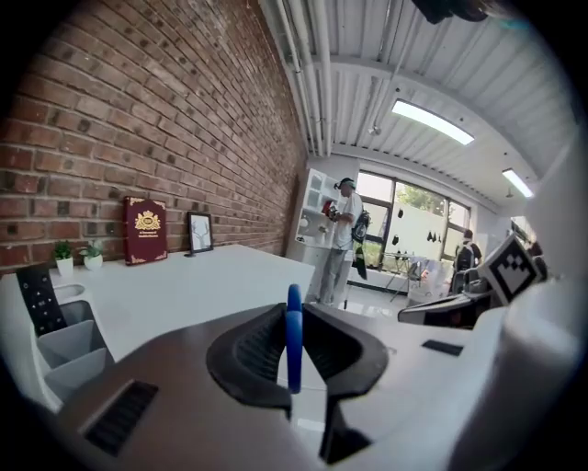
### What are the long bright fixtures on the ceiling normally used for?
They are used to light the room.

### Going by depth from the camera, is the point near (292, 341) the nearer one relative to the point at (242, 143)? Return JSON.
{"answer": true}

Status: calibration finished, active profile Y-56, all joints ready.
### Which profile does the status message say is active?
Y-56

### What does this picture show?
A gripper holds a thin blue object in a bright room with a brick wall, a white table and people in the background.

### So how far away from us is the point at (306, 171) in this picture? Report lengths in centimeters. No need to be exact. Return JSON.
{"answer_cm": 227}

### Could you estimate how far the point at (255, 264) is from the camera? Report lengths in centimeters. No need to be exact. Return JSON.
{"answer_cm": 70}

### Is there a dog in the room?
No, there isn't.

